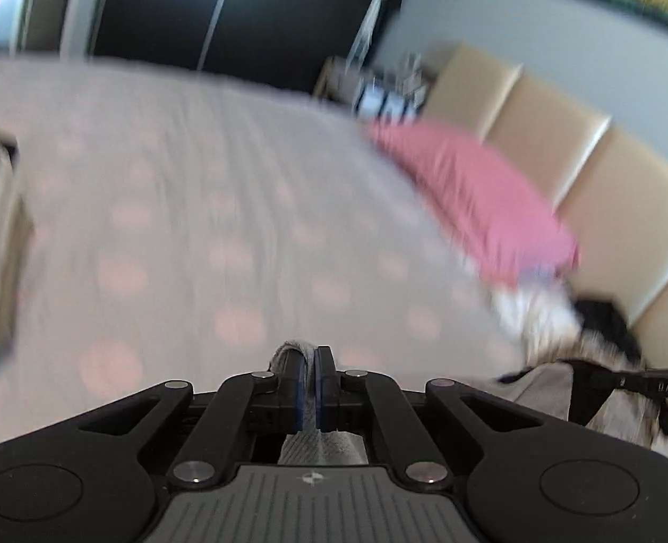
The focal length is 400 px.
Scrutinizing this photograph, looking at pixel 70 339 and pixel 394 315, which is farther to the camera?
pixel 394 315

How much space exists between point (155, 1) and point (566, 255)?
2316mm

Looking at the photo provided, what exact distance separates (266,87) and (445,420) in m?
2.490

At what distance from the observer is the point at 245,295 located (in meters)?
0.561

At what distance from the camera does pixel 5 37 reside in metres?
1.958

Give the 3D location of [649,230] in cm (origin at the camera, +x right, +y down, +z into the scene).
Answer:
(91.7, -10.9, 87.0)

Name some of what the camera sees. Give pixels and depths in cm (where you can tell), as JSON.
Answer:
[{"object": "cloth", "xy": [543, 387]}, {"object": "beige headboard", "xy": [600, 161], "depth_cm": 101.5}, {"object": "pink pillow", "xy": [474, 199], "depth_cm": 104.1}, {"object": "garment", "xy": [311, 424]}]

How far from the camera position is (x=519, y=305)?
31.84 inches

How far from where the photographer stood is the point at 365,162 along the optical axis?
1.215 m

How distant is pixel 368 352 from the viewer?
0.574 meters

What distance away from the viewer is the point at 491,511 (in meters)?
0.049

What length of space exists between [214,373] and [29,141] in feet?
2.137

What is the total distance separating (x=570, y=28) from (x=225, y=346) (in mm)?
1628

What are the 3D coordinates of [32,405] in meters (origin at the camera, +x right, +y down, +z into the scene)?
(-0.301, 0.139, 0.297)

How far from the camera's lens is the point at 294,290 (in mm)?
618

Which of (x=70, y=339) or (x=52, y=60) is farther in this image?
(x=52, y=60)

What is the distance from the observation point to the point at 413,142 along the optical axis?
122.7 centimetres

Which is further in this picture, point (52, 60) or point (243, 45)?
point (243, 45)
